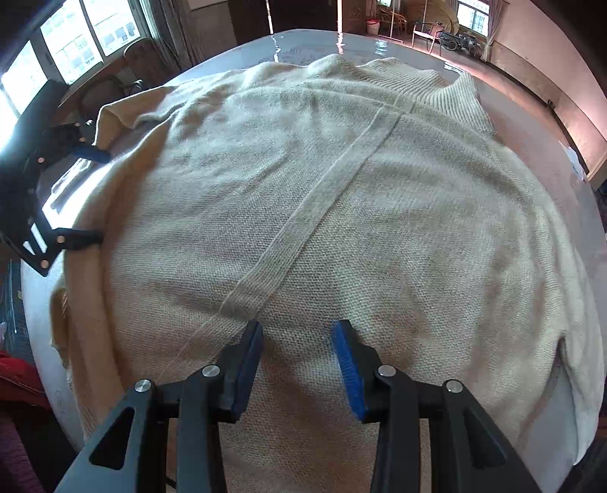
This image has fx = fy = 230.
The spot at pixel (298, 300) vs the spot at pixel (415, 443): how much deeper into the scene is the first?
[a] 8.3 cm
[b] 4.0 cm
[a] 8.3 cm
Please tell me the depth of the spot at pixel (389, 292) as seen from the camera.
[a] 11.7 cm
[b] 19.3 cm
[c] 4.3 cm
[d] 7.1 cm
[a] 11.7 cm
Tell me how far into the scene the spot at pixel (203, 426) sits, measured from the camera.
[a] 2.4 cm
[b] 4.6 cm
[b] 4.6 cm
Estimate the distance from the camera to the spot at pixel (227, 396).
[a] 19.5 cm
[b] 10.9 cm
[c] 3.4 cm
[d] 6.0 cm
[d] 6.0 cm
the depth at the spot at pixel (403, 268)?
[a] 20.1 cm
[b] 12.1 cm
[b] 12.1 cm
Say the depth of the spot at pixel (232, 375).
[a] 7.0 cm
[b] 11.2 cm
[a] 7.0 cm
